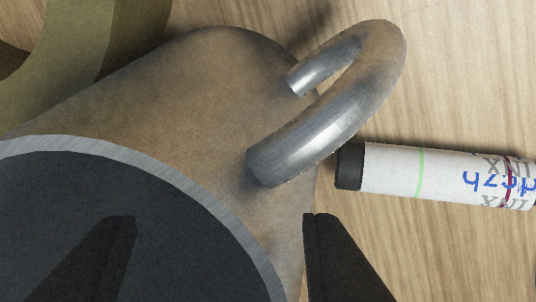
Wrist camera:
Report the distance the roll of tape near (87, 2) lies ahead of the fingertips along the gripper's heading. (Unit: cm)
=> 6.0
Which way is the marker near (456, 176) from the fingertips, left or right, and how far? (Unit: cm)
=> right: 7.5
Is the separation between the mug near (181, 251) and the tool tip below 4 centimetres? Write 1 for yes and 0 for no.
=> 0
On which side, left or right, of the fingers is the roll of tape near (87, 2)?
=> left
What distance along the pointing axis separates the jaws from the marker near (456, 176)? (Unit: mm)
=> 60
